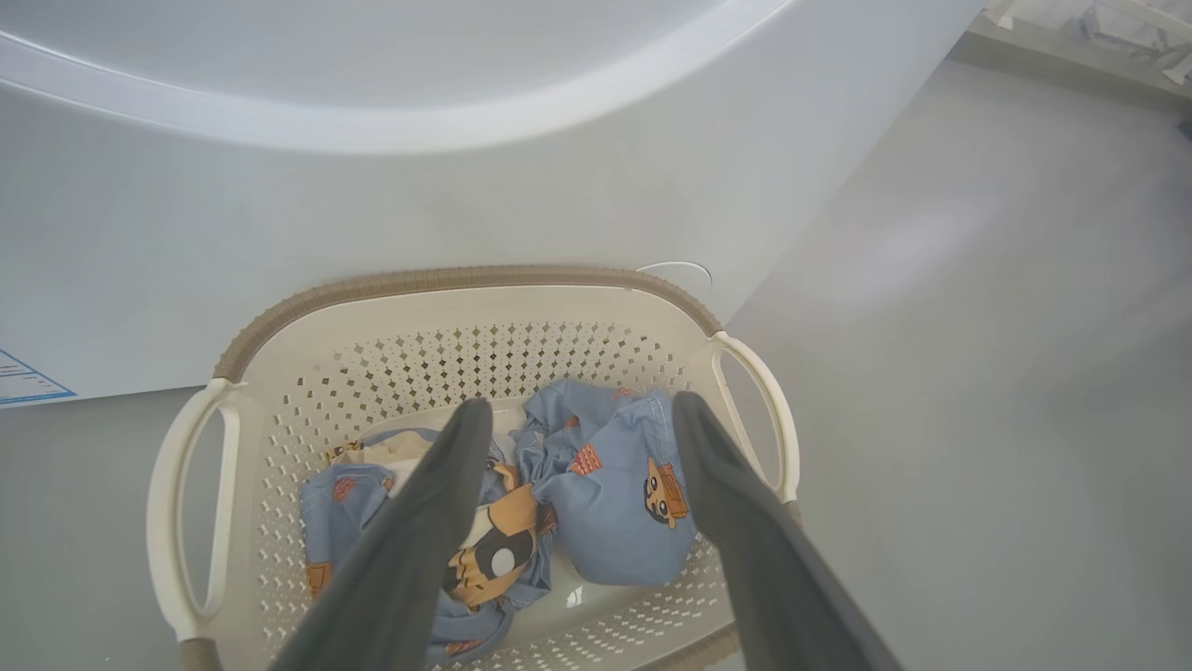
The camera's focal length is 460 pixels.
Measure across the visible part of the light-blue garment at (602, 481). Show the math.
Actual size ≈ 14.5 cm
Opposite edges: (584, 385), (623, 585)
Apparent size = sqrt((623 - 584)^2 + (585 - 385)^2) = 204 px
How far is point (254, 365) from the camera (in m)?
0.232
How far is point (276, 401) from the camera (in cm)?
25.5
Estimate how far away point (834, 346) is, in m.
0.526
